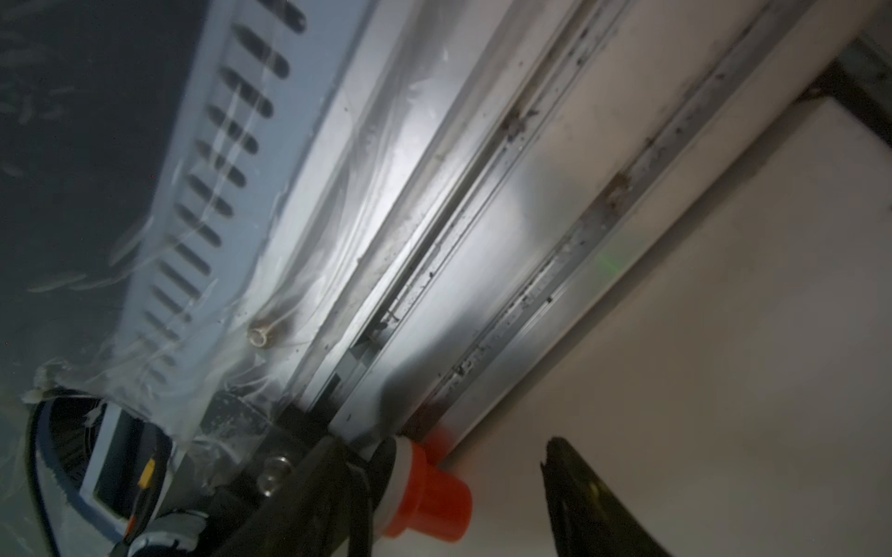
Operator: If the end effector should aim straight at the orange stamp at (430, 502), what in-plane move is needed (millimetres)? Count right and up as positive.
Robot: (-5, -15)
